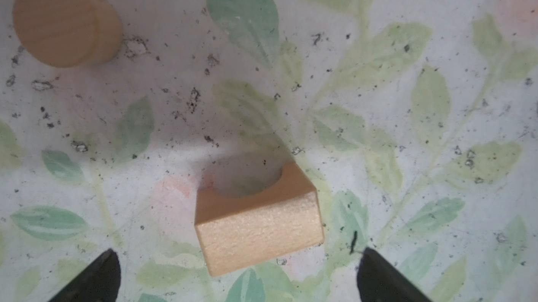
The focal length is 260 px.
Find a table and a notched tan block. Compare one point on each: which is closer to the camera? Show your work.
Table: pixel (438, 177), depth ~ 16.3 cm
Notched tan block: pixel (258, 228), depth ~ 12.0 cm
Depths: 12.0 < 16.3
Closer to the camera: notched tan block
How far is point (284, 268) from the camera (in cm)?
16.4
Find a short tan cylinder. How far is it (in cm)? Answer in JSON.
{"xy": [66, 21], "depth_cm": 9.2}
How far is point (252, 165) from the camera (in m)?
0.146
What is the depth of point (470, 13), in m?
0.141
